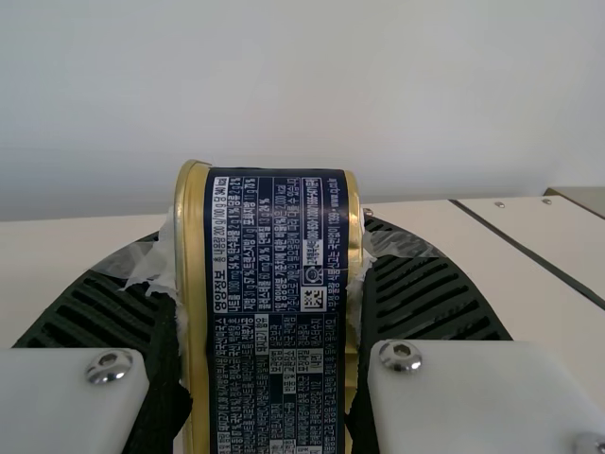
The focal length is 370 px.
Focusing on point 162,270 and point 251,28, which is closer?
point 162,270

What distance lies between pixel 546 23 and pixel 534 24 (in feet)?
0.067

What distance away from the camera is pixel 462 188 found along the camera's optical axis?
1.924 feet

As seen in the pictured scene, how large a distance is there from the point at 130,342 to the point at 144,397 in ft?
0.055

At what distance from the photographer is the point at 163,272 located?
10.1 cm

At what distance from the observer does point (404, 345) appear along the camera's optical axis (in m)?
0.069

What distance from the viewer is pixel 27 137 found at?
402 mm

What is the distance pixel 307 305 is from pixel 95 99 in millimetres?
408

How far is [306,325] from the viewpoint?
102mm

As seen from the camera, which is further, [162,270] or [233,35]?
[233,35]

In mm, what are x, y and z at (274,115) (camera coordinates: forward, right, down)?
(458, -35, -130)

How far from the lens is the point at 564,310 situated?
0.354 metres

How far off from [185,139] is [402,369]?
432 mm

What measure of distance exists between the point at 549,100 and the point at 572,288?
0.991ft

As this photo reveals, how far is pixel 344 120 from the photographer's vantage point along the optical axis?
480 mm

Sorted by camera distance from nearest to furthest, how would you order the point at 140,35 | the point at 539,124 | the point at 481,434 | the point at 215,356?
the point at 481,434 → the point at 215,356 → the point at 140,35 → the point at 539,124

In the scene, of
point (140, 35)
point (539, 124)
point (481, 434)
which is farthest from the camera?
point (539, 124)

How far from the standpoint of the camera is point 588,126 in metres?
0.591

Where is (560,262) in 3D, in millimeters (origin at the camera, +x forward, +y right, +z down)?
(429, 302, 49)

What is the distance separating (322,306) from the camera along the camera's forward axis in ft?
0.333

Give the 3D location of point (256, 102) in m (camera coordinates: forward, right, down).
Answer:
(0.444, -0.055, -0.143)

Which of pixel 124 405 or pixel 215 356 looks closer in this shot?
pixel 124 405

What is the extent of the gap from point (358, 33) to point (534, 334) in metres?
0.361
